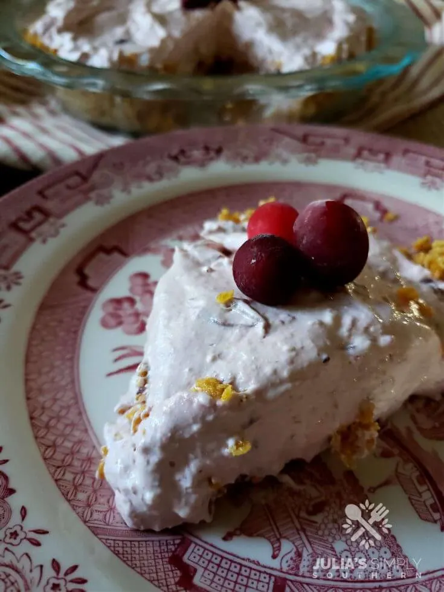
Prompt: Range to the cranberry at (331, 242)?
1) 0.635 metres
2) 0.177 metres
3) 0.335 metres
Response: 2

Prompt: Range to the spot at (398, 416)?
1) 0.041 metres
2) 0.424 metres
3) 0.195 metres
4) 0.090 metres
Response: 3

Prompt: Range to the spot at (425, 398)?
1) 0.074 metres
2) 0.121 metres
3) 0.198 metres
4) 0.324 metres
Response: 3

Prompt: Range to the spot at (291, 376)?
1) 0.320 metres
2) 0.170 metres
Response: 2

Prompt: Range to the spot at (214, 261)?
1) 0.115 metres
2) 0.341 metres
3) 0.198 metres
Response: 3

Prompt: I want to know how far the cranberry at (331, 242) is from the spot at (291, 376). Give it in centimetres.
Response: 2.9 centimetres

